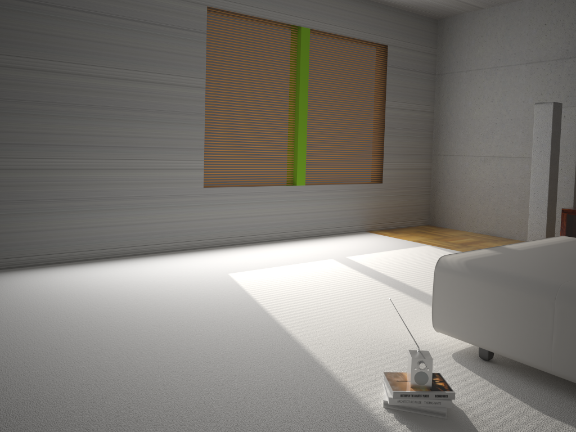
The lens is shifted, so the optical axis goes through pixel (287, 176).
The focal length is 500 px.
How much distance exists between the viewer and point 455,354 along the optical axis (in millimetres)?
2745

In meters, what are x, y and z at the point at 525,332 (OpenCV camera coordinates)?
(1.15, 0.76, 2.40)

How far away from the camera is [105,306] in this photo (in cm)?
338

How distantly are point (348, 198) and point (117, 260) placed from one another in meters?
3.14

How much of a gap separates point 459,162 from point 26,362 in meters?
6.22

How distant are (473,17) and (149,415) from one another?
22.3 feet

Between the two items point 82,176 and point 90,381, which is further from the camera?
point 82,176

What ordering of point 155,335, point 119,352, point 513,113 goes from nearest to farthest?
point 119,352 → point 155,335 → point 513,113

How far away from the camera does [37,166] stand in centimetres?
440

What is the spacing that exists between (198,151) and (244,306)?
2285mm

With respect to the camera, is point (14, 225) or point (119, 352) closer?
point (119, 352)

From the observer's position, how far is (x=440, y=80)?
24.7 feet

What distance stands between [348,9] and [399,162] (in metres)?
2.26

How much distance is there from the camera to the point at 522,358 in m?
2.41

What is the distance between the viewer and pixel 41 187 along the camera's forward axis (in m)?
4.43

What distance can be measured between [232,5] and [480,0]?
3.36 metres

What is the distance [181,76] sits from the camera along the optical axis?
5.15 m

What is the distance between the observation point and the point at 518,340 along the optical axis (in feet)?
7.96

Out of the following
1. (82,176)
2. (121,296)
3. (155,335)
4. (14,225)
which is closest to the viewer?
(155,335)

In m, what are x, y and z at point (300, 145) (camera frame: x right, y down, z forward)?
(0.15, -0.37, 6.12)

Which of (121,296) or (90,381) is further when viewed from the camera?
(121,296)

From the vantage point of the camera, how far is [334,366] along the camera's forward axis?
2549mm

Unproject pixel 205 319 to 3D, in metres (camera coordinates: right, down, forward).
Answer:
(-0.53, 0.92, 3.19)
